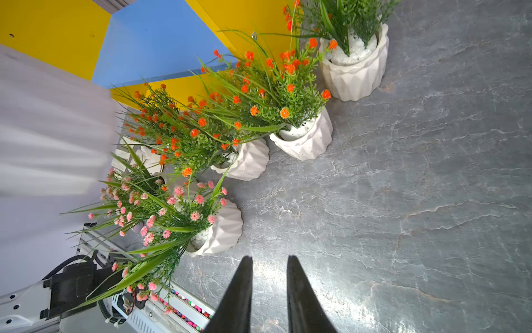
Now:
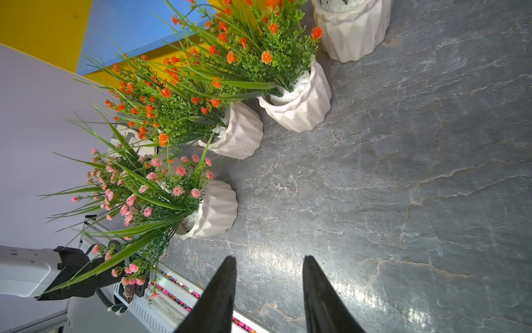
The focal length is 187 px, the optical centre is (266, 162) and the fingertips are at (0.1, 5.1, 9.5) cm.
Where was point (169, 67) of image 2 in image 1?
[193, 105]
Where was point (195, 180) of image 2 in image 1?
[211, 206]
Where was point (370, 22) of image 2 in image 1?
[369, 75]
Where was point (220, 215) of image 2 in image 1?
[227, 234]
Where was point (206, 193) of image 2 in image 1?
[217, 215]
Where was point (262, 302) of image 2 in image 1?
[264, 318]
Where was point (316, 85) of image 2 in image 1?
[321, 124]
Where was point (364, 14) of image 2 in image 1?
[363, 69]
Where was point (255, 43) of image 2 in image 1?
[272, 95]
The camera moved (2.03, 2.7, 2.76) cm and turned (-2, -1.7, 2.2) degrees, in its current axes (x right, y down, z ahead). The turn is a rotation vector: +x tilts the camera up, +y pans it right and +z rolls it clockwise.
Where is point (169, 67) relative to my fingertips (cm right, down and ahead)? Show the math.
Match in image 1: (193, 105)
Lens distortion: small
Corrected for the turn = (193, 105) rotated by (2, 1.7, -2.2) degrees = (196, 101)
Parallax in y = 101 − 67 = 34 px
Pixels from centre = 101 − 162 = -61 px
Depth = (focal length × move down − pixels from centre × move ahead) ÷ parallax = (187 × 2.7 − (-61) × 2.76) ÷ 34 = (504.9 − (-168.36)) ÷ 34 = 673.26 ÷ 34 = 19.8 cm
Right of the camera ≈ -10.4 cm
Down from the camera ≈ -9.4 cm
From the fingertips = (right, down, depth) − fingertips = (-10.4, -9.4, 19.8) − (0.1, 5.1, 9.5) = (-10.5, -14.5, 10.3) cm
Between the fingers? no
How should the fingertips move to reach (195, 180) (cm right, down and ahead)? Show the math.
Match in image 1: (211, 206)
Lens distortion: small
Corrected for the turn = (211, 206) rotated by (2, 1.7, -2.2) degrees = (219, 201)
Parallax in x = 219 − 195 = 24 px
Pixels from centre = 219 − 266 = -47 px
Depth = (focal length × move right − pixels from centre × move ahead) ÷ parallax = (187 × 2.03 − (-47) × 2.76) ÷ 24 = (379.61 − (-129.72)) ÷ 24 = 509.33 ÷ 24 = 21.2 cm
Right of the camera = (x − centre x) × depth ÷ focal length = (195 − 266) × 21.2 ÷ 187 = -8.0 cm
Down from the camera = (y − centre y) × depth ÷ focal length = (180 − 162) × 21.2 ÷ 187 = 2.0 cm
From the fingertips = (right, down, depth) − fingertips = (-8.0, 2.0, 21.2) − (0.1, 5.1, 9.5) = (-8.1, -3.1, 11.7) cm
Between the fingers? no
